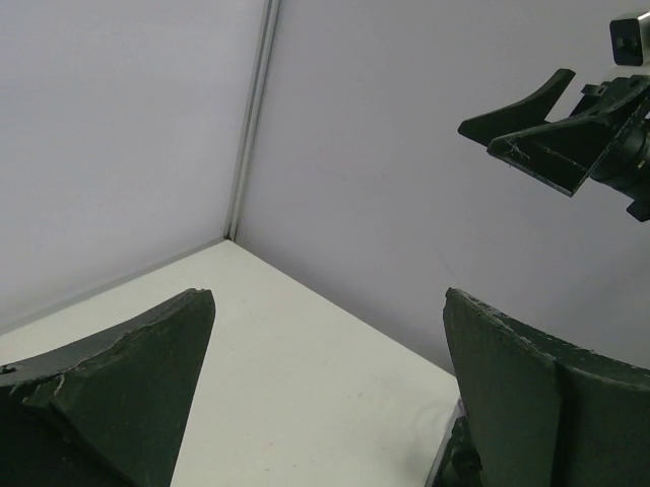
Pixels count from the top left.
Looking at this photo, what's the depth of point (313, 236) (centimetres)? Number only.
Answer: 101.2
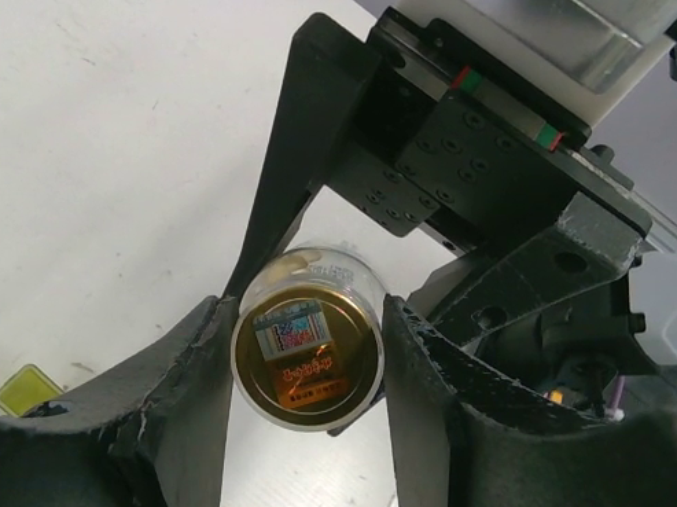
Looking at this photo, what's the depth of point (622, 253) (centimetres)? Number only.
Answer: 13.2
